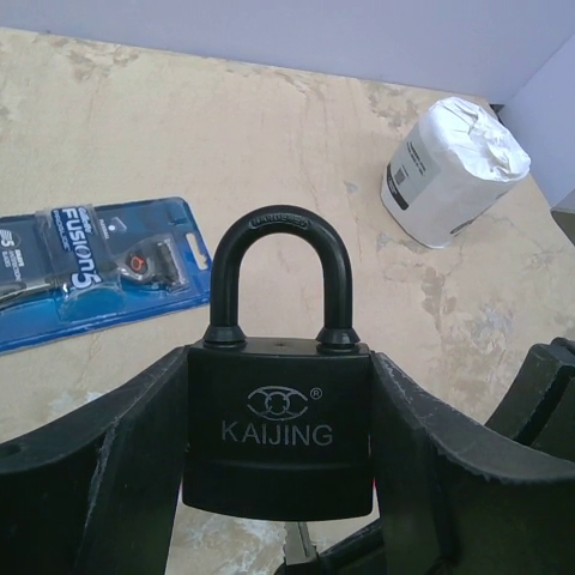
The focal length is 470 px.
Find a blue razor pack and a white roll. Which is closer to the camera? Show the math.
Blue razor pack: pixel (59, 276), depth ≈ 31.2 cm
White roll: pixel (453, 168), depth ≈ 43.0 cm
Comparison: 31.2 < 43.0
Closer: blue razor pack
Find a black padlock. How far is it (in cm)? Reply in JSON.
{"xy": [274, 431], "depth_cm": 12.5}
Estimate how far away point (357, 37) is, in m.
0.561
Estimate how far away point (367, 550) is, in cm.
14.8
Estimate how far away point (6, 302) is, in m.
0.304
